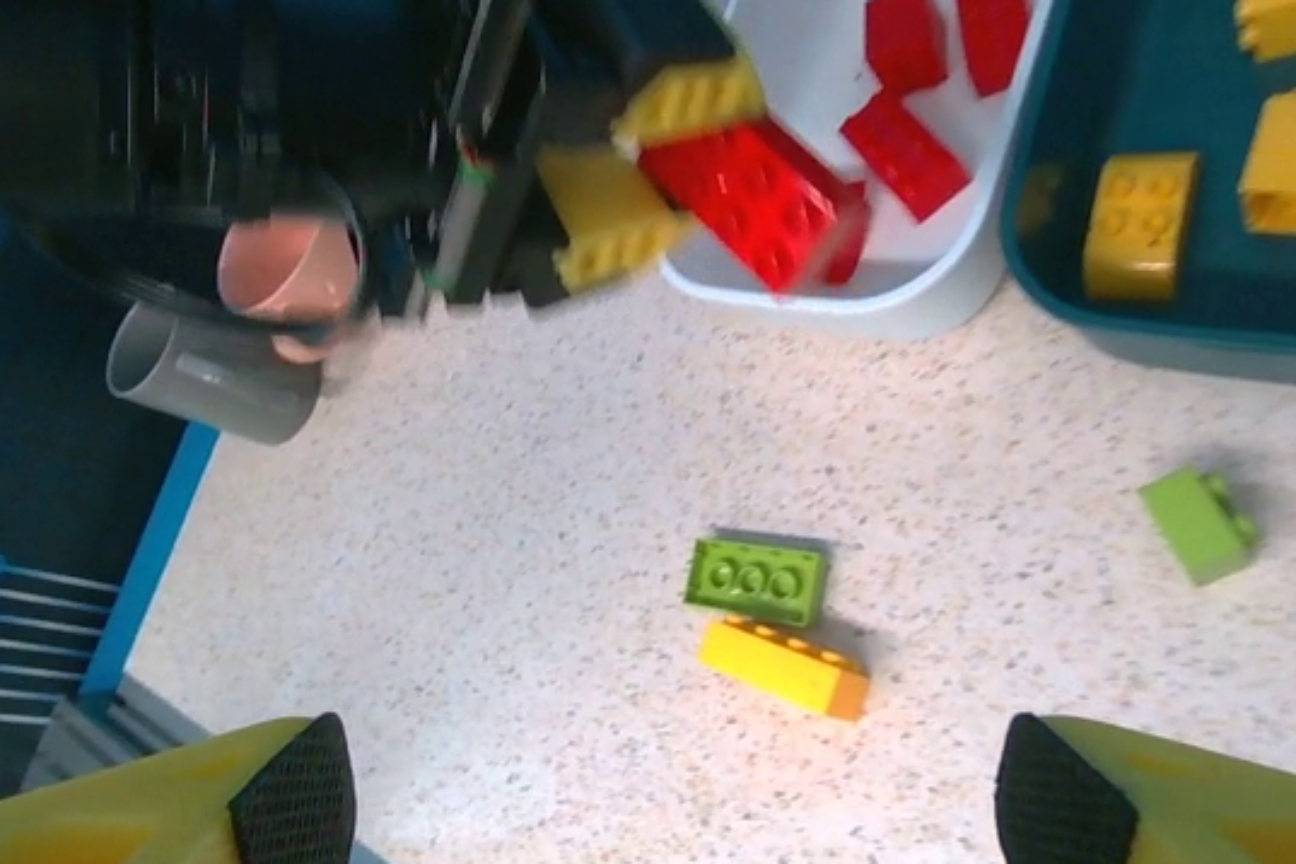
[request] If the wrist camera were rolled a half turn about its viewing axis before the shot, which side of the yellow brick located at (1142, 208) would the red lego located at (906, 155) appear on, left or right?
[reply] Right.
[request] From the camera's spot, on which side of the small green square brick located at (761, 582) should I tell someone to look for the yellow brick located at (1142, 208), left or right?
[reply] Right.
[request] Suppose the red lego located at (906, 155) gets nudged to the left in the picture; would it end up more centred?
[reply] Yes.
